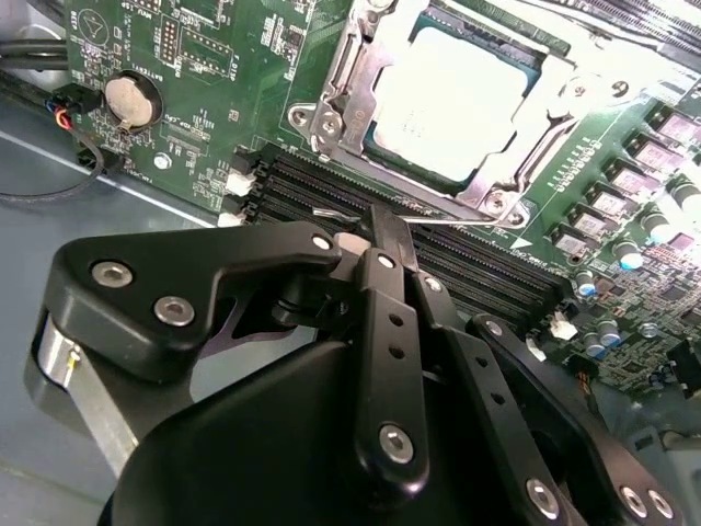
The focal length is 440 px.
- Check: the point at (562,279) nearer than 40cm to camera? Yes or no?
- Yes
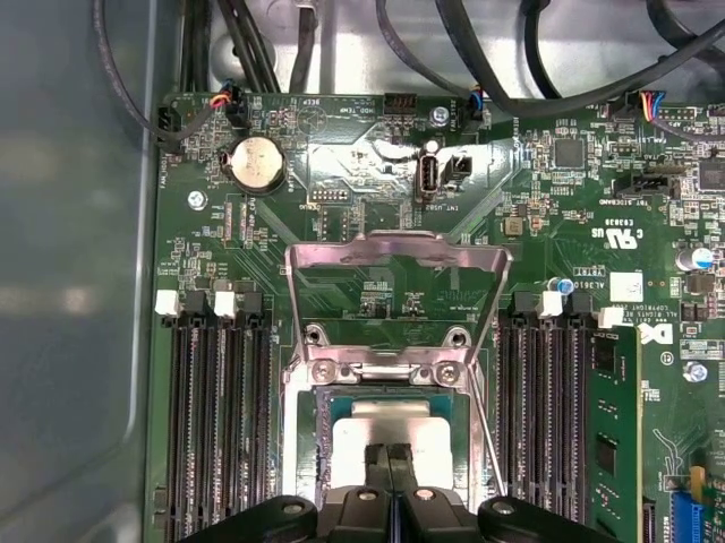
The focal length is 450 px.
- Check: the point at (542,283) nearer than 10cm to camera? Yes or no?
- No
